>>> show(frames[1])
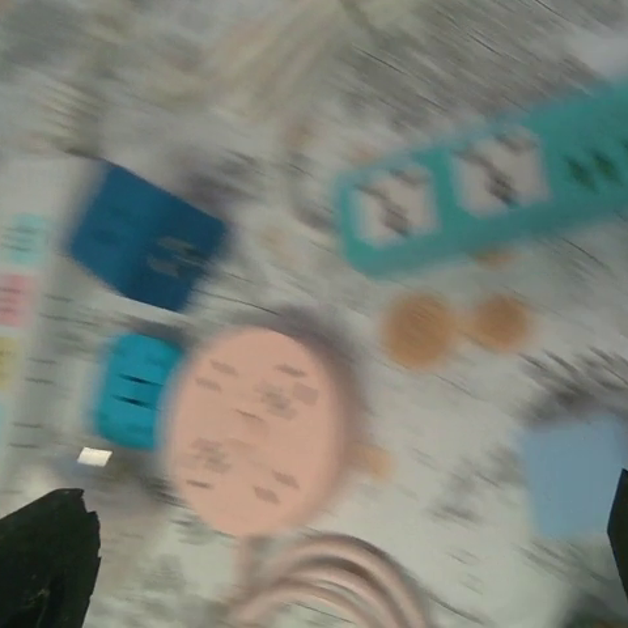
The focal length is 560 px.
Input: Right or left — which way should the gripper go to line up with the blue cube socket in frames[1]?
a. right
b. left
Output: b. left
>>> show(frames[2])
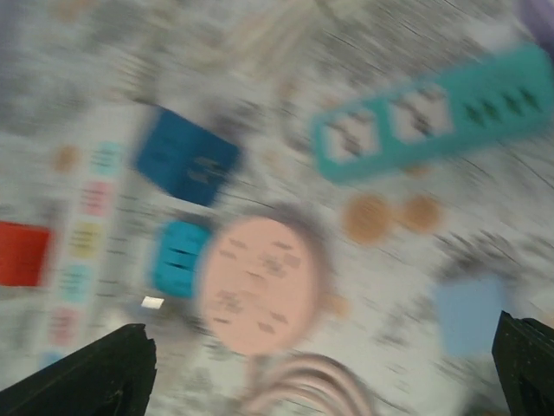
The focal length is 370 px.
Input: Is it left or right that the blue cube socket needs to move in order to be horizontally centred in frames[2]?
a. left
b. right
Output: b. right
